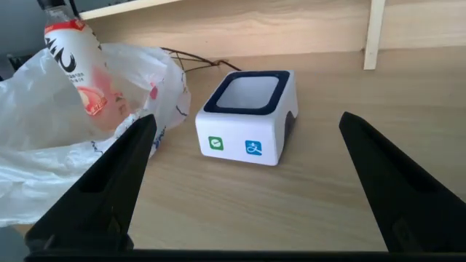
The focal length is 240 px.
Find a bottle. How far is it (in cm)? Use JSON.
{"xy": [71, 42], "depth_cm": 33.6}
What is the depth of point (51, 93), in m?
0.388
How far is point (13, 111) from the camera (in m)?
0.347
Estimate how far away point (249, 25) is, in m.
0.577
